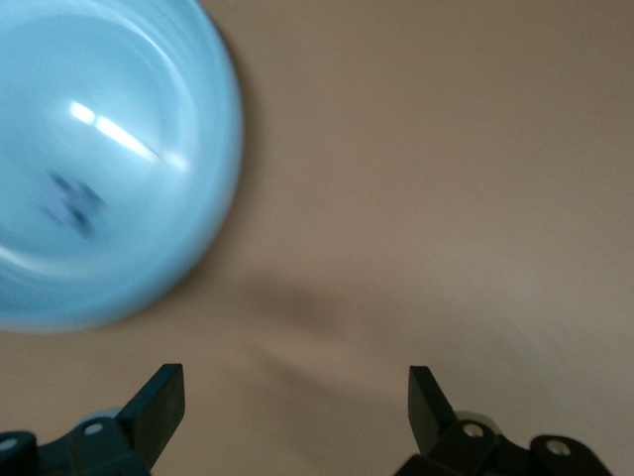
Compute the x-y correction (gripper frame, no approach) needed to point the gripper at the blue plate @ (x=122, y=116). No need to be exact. left: 0.10 meters, up: 0.13 meters
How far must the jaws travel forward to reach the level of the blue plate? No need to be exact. 0.05 meters
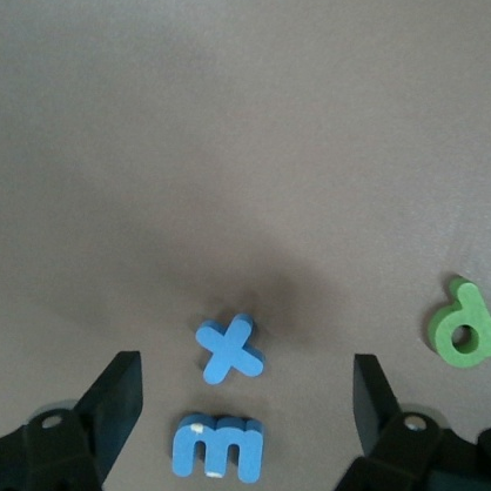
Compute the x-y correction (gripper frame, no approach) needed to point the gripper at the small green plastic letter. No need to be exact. right: 0.08 meters, up: 0.02 meters
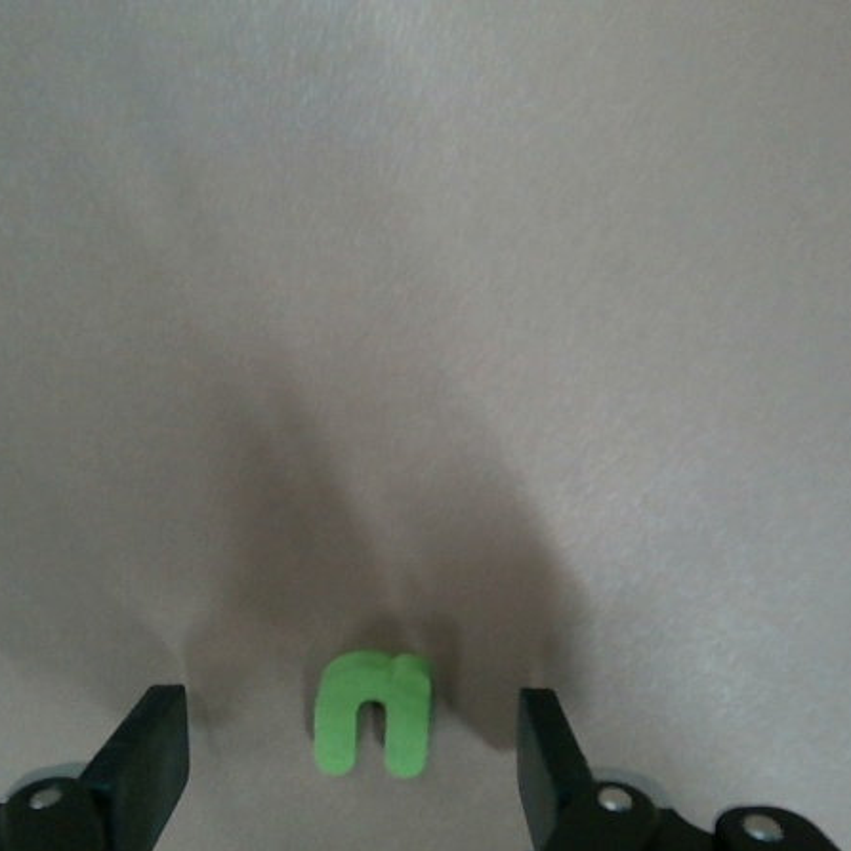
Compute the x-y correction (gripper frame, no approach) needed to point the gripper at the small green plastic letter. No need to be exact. right: 0.00 meters, up: 0.02 meters
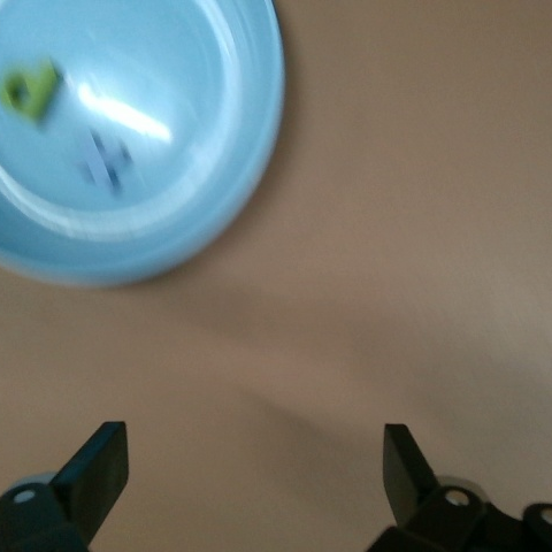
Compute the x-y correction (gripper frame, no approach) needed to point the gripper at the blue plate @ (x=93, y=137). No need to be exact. left: 0.09 meters, up: 0.13 meters
